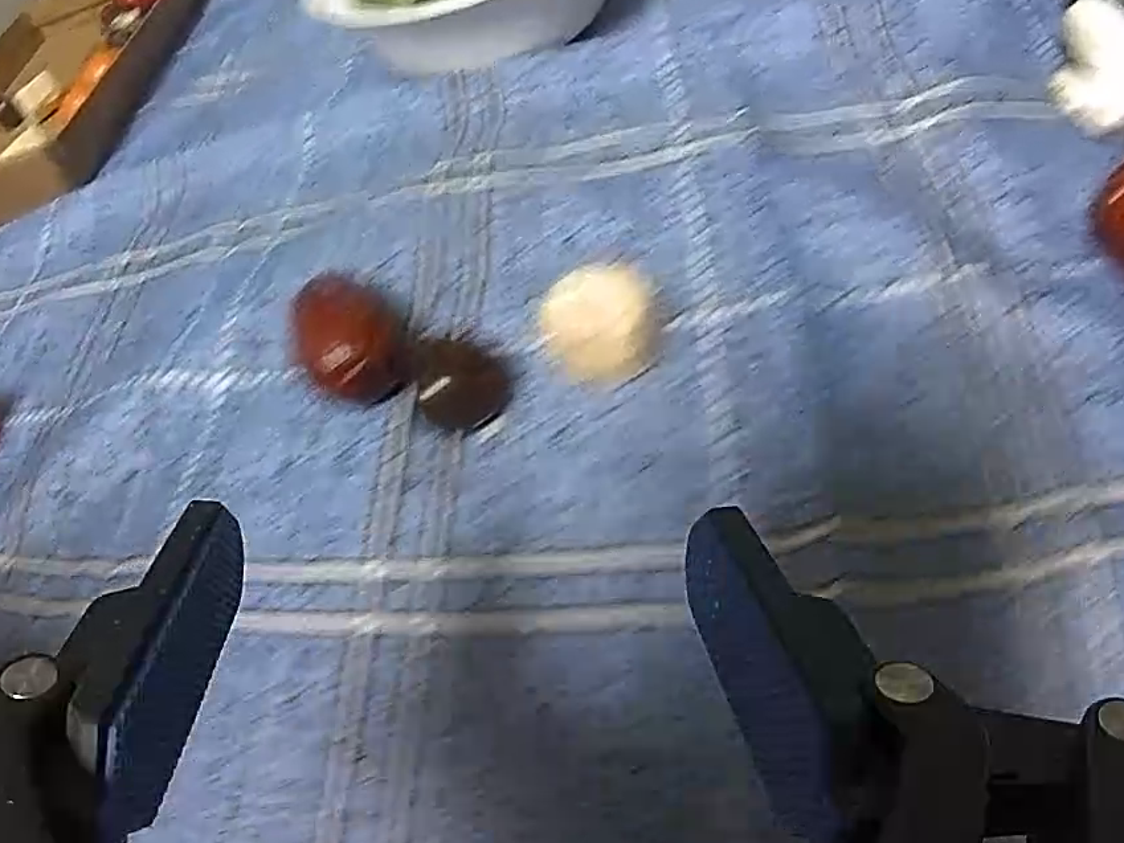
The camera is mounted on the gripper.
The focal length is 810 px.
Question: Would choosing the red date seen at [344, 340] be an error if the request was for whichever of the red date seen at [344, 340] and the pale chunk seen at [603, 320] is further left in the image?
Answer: no

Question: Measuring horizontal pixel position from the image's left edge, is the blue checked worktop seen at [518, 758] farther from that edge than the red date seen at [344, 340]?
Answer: yes

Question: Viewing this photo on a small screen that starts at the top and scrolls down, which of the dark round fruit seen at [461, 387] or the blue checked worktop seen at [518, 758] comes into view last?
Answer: the blue checked worktop

